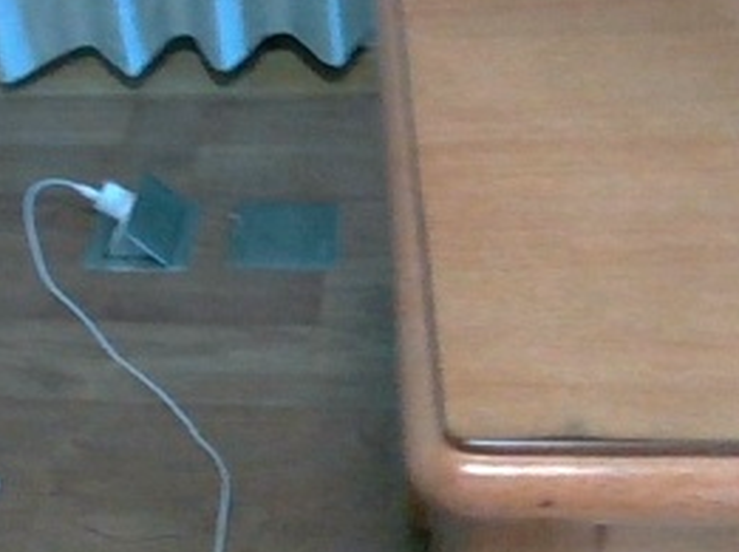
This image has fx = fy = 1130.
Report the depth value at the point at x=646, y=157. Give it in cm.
45.1 cm
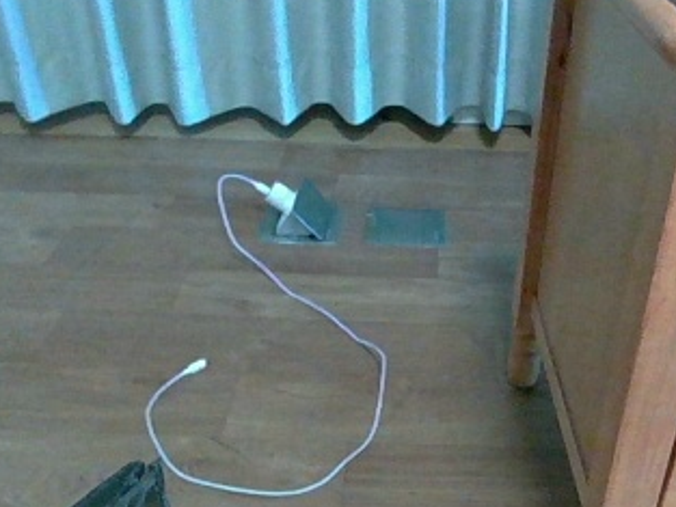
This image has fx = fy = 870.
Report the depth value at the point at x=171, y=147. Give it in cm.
158.3 cm
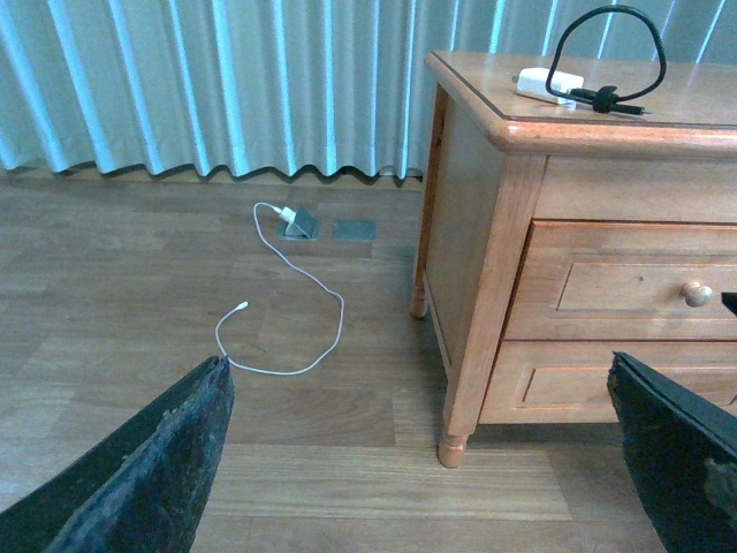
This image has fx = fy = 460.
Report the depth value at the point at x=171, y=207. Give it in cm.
138.5 cm
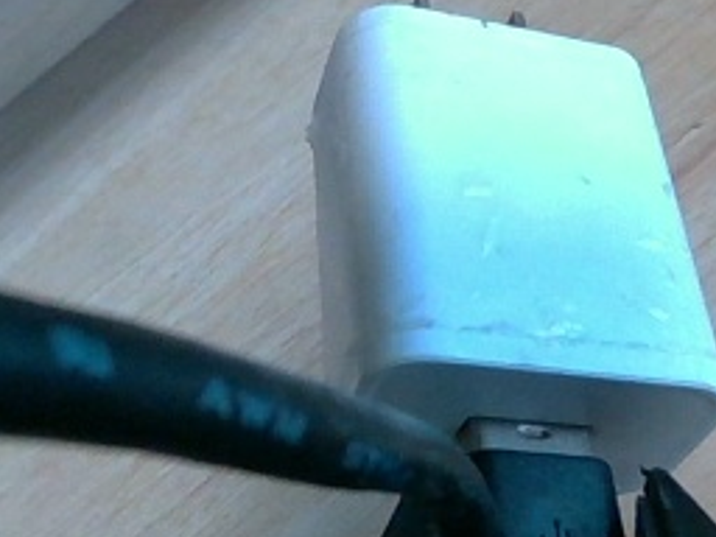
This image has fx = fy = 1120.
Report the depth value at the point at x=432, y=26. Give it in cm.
12.9 cm
